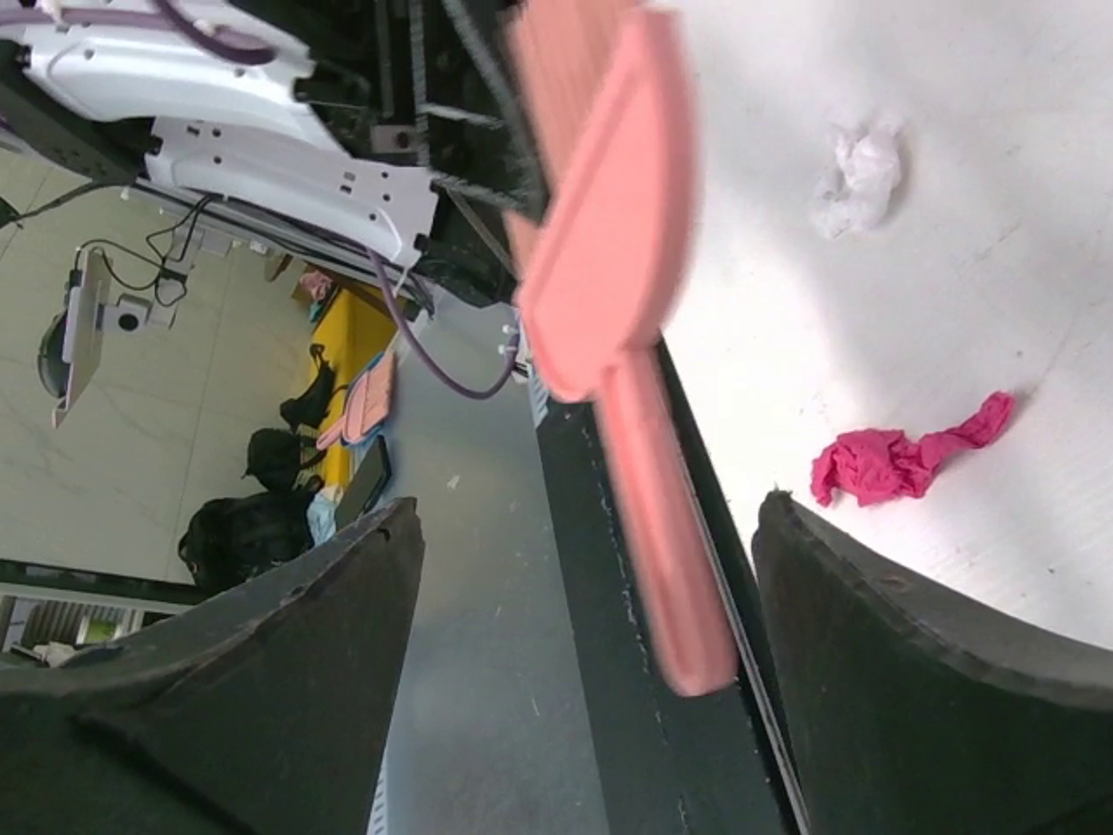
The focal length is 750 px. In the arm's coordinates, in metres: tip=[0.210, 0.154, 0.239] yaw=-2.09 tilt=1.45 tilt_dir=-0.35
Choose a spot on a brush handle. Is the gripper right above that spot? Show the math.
Brush handle: pixel (659, 522)
Spot straight below the gripper: (690, 540)
Error right in the picture ≈ -0.006 m
Error up in the picture ≈ 0.006 m
Picture right, in the arm's axes = (cos(yaw), sin(yaw)) = (cos(-2.09), sin(-2.09)) = (-0.496, -0.868)
Picture up, in the arm's axes = (-sin(yaw), cos(yaw)) = (0.868, -0.496)
Move = error right * picture right + error up * picture up = -0.006 * (-0.496, -0.868) + 0.006 * (0.868, -0.496) = (0.008, 0.002) m
Goal = tip + move = (0.210, 0.154) + (0.008, 0.002) = (0.218, 0.156) m
Length of the move = sqrt(0.008^2 + 0.002^2) = 0.008 m
Lined up (within 0.02 m)? 0.008 < 0.02, so yes
